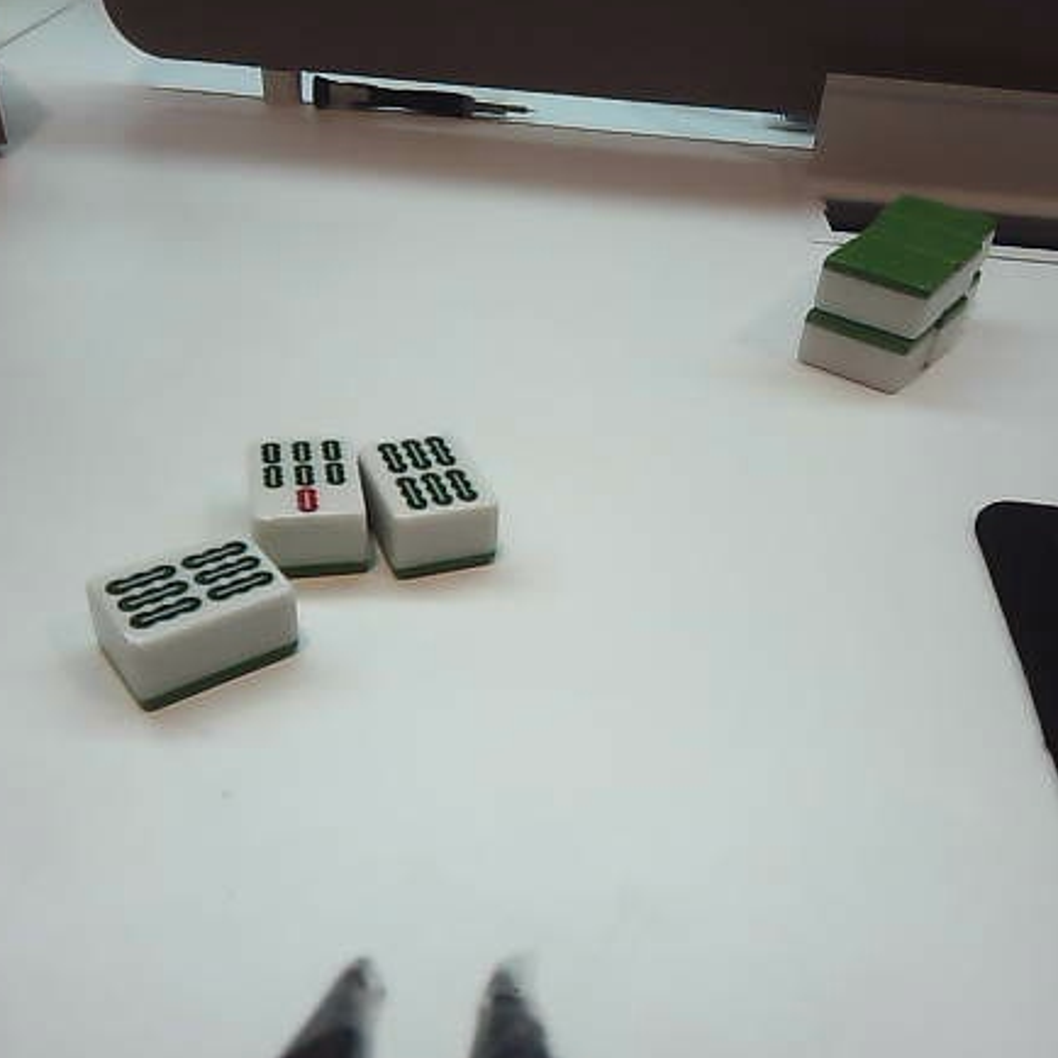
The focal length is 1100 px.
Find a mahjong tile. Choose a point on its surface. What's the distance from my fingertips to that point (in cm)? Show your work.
Where the fingertips would meet: pixel (426, 1019), depth ≈ 9.5 cm
Mahjong tile: pixel (186, 620), depth ≈ 27.2 cm
Ahead = object depth - fingertip depth = 27.2 - 9.5 = 17.7 cm
Right of the fingertips ≈ -7.6 cm
Down from the fingertips ≈ -2.7 cm
Straight-line distance = sqrt(ahead^2 + right^2 + down^2) = sqrt(17.7^2 + (-7.6)^2 + (-2.7)^2) = 19.5 cm
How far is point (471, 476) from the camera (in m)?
0.332
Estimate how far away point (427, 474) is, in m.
0.329
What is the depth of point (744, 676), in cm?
30.3
